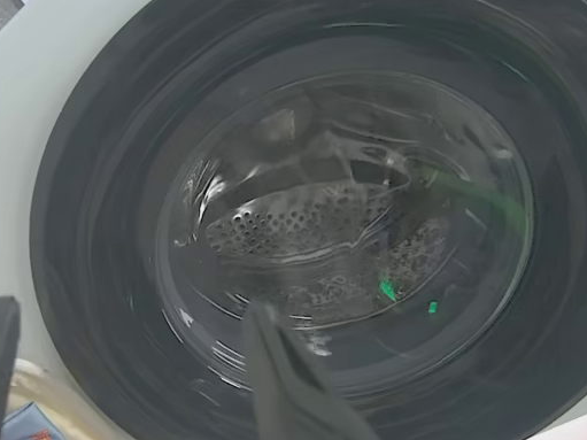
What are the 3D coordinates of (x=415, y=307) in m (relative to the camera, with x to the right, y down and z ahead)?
(0.109, 0.082, 0.568)

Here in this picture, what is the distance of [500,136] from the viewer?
0.481 metres

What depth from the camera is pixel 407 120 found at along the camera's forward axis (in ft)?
1.559

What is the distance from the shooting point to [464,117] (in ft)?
1.555

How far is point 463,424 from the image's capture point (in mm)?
552

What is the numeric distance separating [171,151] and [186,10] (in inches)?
4.35

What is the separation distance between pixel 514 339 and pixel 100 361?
14.10 inches

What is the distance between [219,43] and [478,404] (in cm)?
38.7

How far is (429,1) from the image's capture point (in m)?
0.408

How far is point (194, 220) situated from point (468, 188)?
0.735ft

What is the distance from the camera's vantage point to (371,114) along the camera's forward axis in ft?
1.543

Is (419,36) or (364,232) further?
(364,232)

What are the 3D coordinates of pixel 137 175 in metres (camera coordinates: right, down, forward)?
(-0.121, -0.036, 0.434)

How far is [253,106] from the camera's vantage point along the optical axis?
1.456ft

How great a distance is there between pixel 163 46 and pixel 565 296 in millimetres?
377

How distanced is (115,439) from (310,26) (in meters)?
0.416

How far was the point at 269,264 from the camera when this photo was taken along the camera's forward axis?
0.539m

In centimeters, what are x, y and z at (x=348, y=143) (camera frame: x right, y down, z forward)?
(4.1, -6.1, 48.6)

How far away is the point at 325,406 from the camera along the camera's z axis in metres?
0.082
